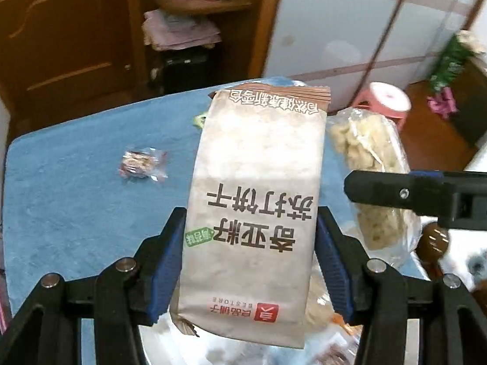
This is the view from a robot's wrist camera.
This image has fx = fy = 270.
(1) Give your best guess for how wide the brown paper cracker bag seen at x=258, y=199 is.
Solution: 54 millimeters
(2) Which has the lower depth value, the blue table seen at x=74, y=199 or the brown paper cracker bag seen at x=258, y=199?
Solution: The brown paper cracker bag
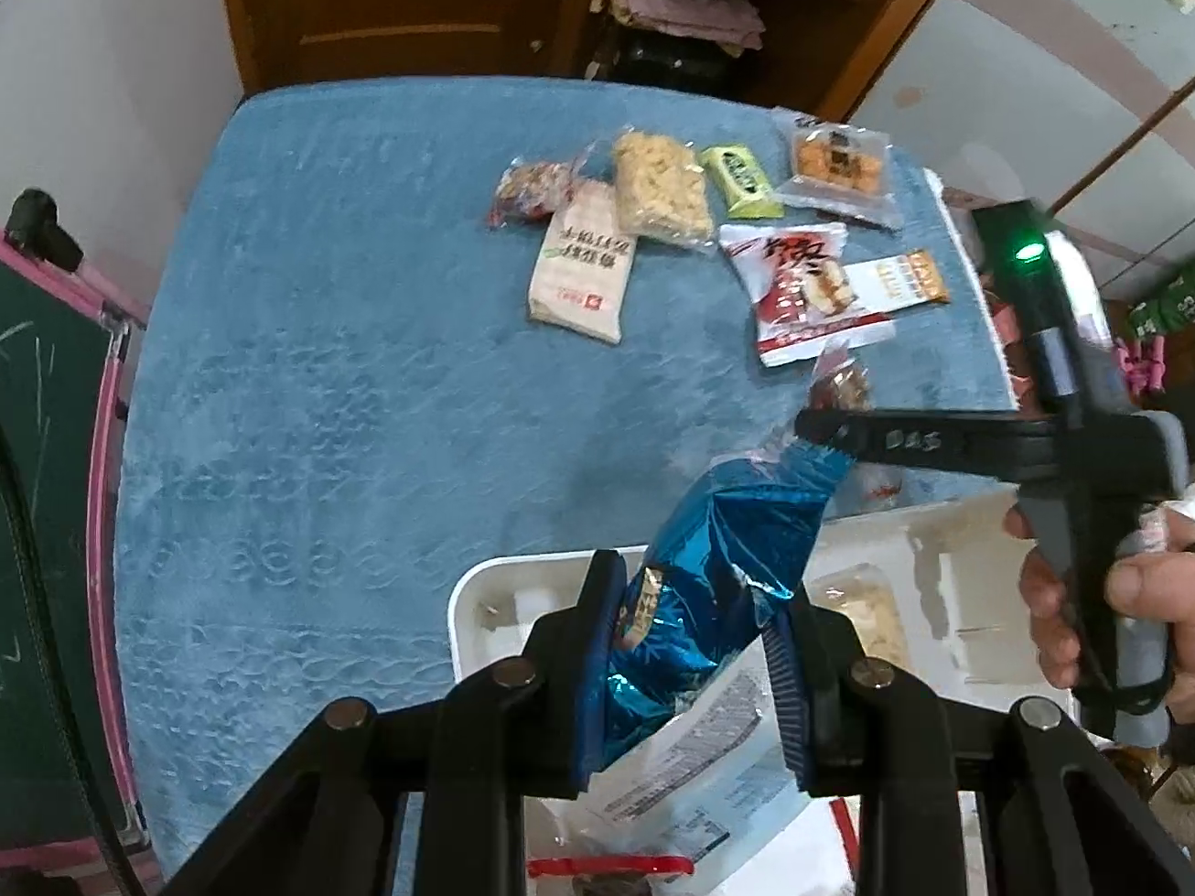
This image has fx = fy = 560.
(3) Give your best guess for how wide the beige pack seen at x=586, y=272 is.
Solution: 58 millimeters
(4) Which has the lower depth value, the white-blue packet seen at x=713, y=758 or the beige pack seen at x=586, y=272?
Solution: The white-blue packet
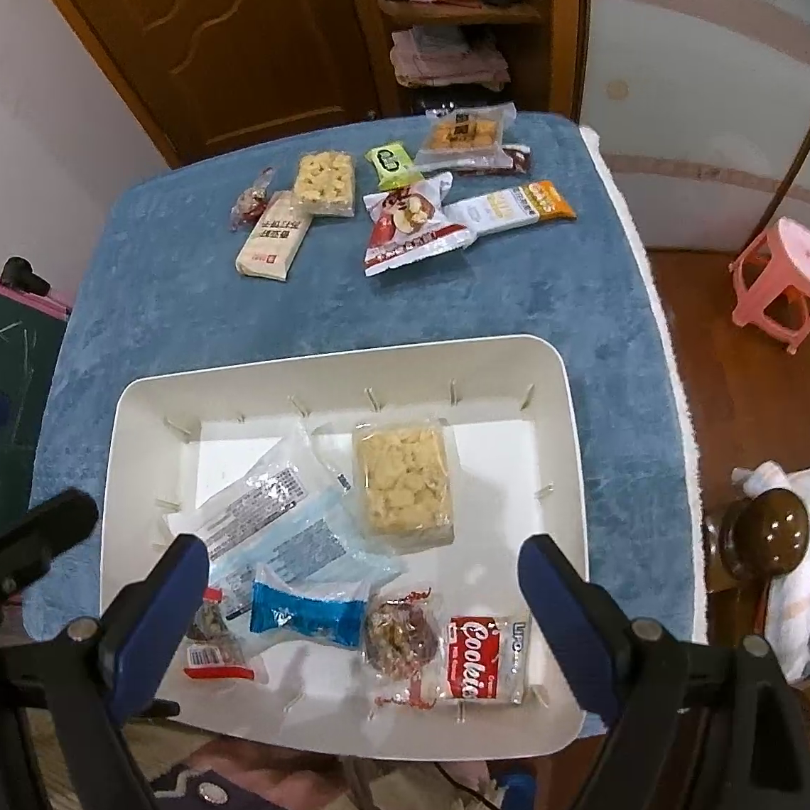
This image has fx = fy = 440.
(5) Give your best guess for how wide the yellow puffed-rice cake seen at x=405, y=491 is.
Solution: 62 millimeters
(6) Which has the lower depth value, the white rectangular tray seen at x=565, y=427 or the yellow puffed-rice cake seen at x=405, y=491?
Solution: The white rectangular tray
